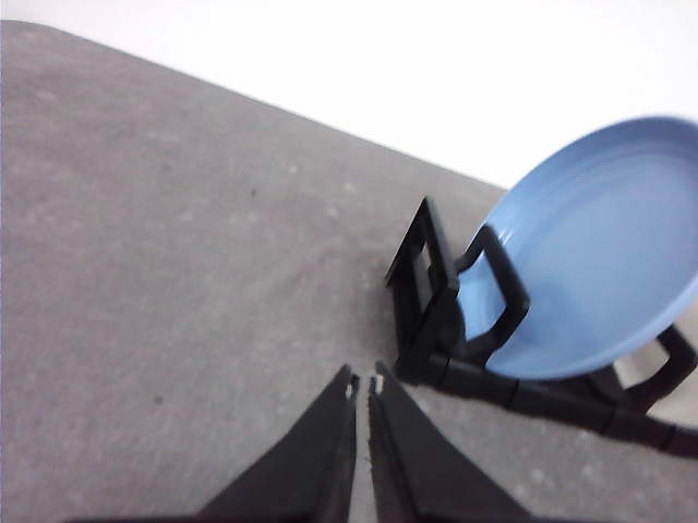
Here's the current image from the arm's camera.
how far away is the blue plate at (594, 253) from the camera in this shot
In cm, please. about 34.1 cm
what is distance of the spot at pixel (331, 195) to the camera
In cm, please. about 51.8 cm
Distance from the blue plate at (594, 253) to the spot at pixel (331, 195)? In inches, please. about 10.6 in
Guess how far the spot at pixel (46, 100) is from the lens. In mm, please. about 467 mm
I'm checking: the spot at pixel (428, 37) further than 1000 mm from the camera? no
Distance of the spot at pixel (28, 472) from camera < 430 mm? yes
